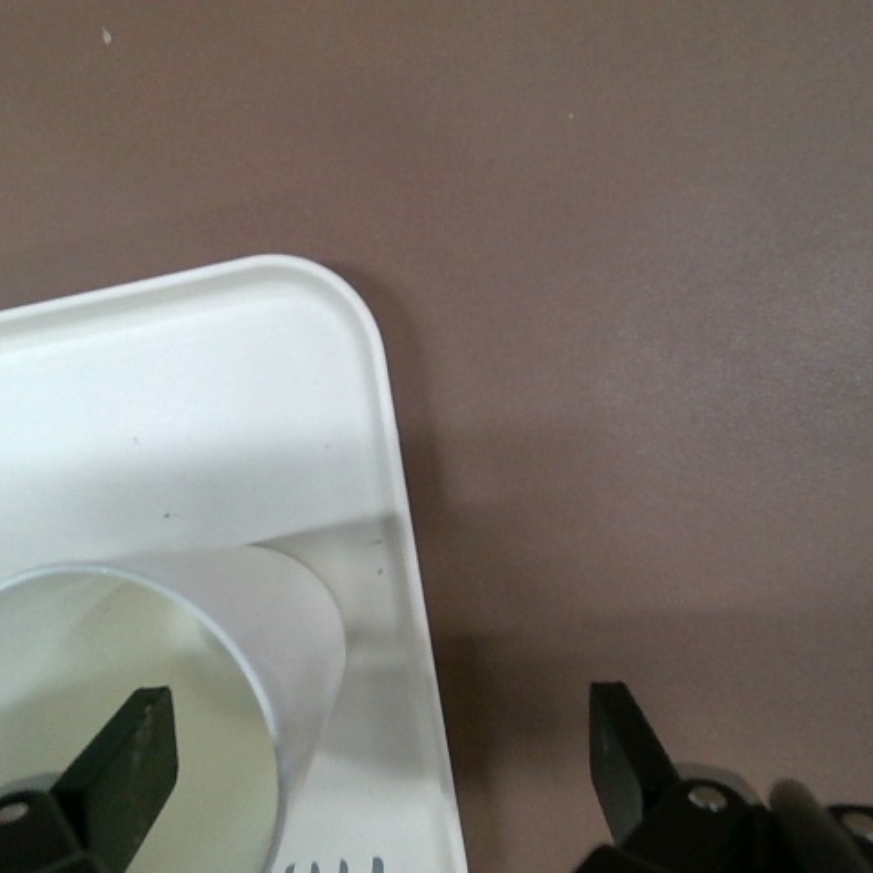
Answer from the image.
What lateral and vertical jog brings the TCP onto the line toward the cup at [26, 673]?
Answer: 8.3 centimetres left, 0.5 centimetres up
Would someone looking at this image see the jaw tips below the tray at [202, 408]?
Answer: yes
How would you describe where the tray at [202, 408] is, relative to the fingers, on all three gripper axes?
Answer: 5.6 centimetres left, 6.3 centimetres up, 5.5 centimetres forward
